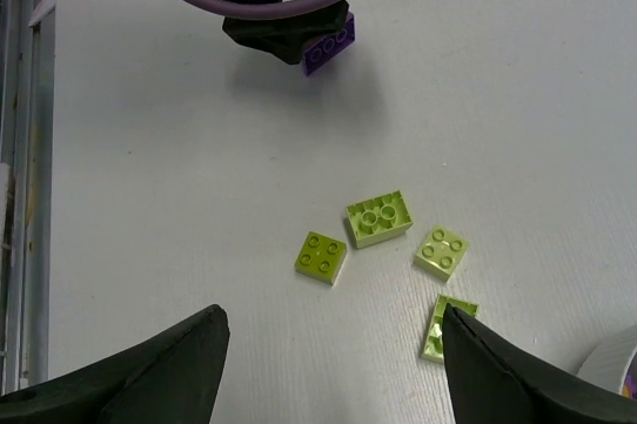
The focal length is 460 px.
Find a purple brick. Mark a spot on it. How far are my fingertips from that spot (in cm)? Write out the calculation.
Where the fingertips would meet: at (334, 317), depth: about 14.9 cm
Purple brick: at (328, 45), depth: about 43.0 cm
Forward = object depth - fingertip depth = 43.0 - 14.9 = 28.1 cm
Right of the fingertips: about -1.8 cm
Down from the fingertips: about -22.5 cm
Total distance = sqrt(forward^2 + right^2 + down^2) = sqrt(28.1^2 + (-1.8)^2 + (-22.5)^2) = 36.0 cm
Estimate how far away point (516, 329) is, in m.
0.36
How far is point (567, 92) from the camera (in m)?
0.42
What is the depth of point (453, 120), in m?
0.42
